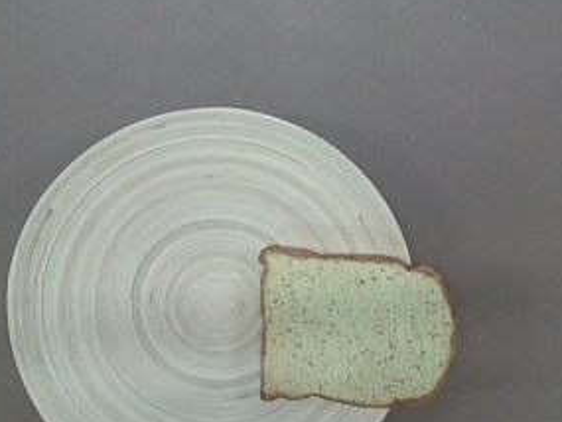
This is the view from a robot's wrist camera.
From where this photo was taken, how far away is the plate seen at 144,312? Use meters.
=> 0.588 m.
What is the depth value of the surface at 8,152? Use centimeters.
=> 58.5 cm.
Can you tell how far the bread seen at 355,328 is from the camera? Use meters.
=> 0.550 m.
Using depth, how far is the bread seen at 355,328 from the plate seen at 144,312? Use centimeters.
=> 16.2 cm.
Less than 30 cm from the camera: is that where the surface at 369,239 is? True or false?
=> False.
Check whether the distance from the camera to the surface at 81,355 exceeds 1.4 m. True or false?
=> False.
